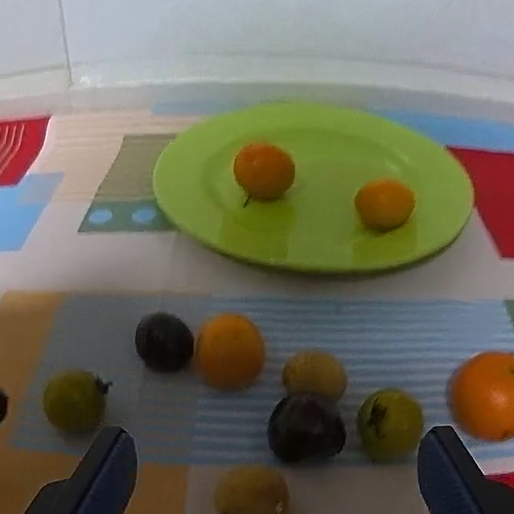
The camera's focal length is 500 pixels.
Prompt: Suppose the fingers open to 0.5 inches. Is the green fruit at 392,425 narrow enough to slip between them? Answer yes or no.
Response: no

Prompt: For the green fruit at 392,425 to reach the green plate at 343,150, which depth direction relative to the camera is needed: farther or closer?
Response: farther

Prompt: Taking the smooth orange at 495,392 as the fixed target, in which direction, right or left, must the green fruit at 392,425 travel within the frame?
Response: right

Prompt: When the green plate at 343,150 is moved over to the smooth orange at 495,392, does it end up farther from the camera or closer to it?
Response: closer

Prompt: From the camera's view, does the green plate at 343,150 sit to the right or to the left of the smooth orange at 495,392?
Response: left

Prompt: From the green plate at 343,150, is the smooth orange at 495,392 down or up in the frame?
Response: down

Prompt: Compared to the green fruit at 392,425, is the green plate at 343,150 down or up on screen?
Response: up

